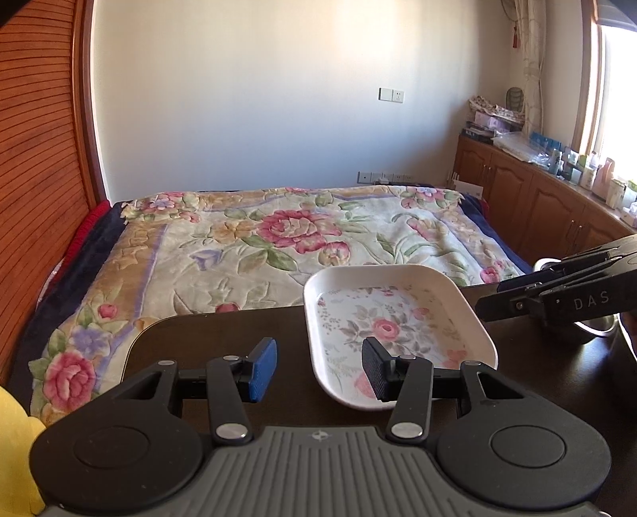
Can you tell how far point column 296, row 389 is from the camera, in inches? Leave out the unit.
7.9
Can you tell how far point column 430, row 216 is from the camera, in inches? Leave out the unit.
42.5
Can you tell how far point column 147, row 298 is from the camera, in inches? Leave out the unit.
23.6
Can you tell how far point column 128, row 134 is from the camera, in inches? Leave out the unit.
56.4
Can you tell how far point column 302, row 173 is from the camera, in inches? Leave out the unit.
73.4
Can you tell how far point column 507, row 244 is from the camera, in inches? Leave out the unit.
61.4
